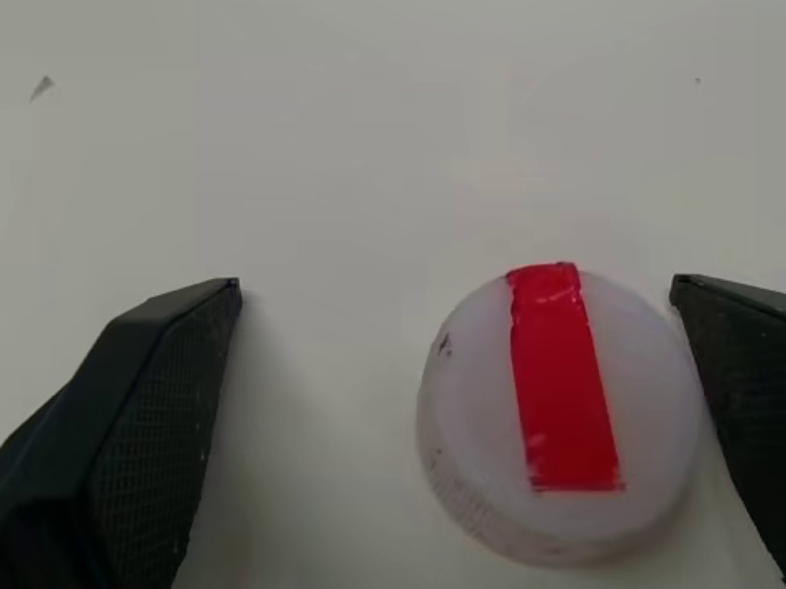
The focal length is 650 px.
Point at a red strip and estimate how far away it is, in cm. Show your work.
Pixel: (568, 435)
Opposite edges: (538, 266), (577, 489)
Span in the image = √((577 - 538)² + (489 - 266)²) = 226 px
Actual span ≈ 2.9 cm
Depth = focal length · actual span / span in the image = 650 · 2.9 / 226 = 8.3 cm
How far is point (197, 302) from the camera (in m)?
0.081
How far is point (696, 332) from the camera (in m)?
0.086
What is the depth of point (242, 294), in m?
0.105
